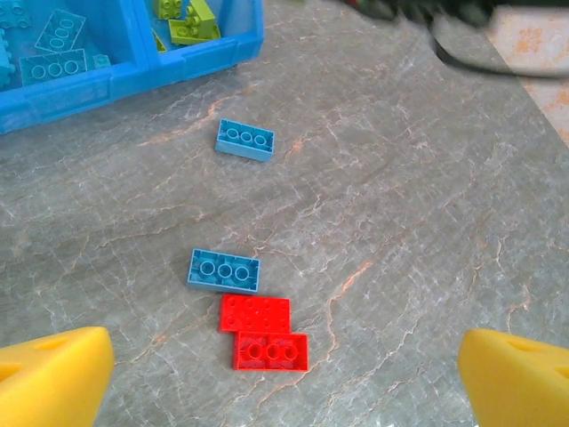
Input: Actual length of the blue brick at column 216, row 271, please.
Output: 6.4cm or so.
Input: Please work out how wide the red lego at column 260, row 351 is.
Output: It's about 2.9cm across.
Input: I need the length of the red lego at column 260, row 351.
Output: My estimate is 6.6cm.
Input: how wide would u say the blue brick at column 216, row 271 is
Output: I'd put it at 3.4cm.
Input: Camera-to-long bright-blue plastic tray range?
Output: Looks like 32.6cm.
